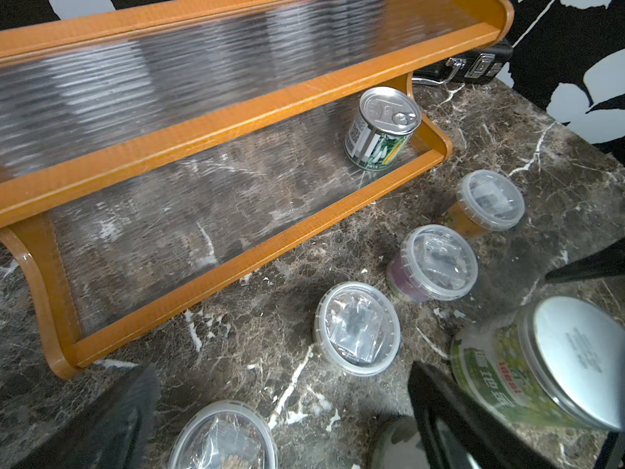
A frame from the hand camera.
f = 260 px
Prompt: Find the real distance, not the image one, between the surface at (272, 338) and the surface at (477, 56).
Response: approximately 53.2 cm

Prompt: Say the depth of the surface at (290, 159).
Response: approximately 35.9 cm

Prompt: How far does the camera sit from the surface at (262, 335)?
Response: approximately 26.1 cm

Prompt: How far are the surface at (290, 159) and the surface at (296, 198) from each other?
Response: approximately 6.0 cm

Prompt: How far away does the surface at (272, 338) sit from the point where this was shot?
Response: approximately 26.2 cm

Prompt: Give me the range from the camera to the surface at (240, 296).
Response: approximately 27.2 cm

Prompt: Depth of the surface at (375, 306) from the viewer?
Response: approximately 23.3 cm

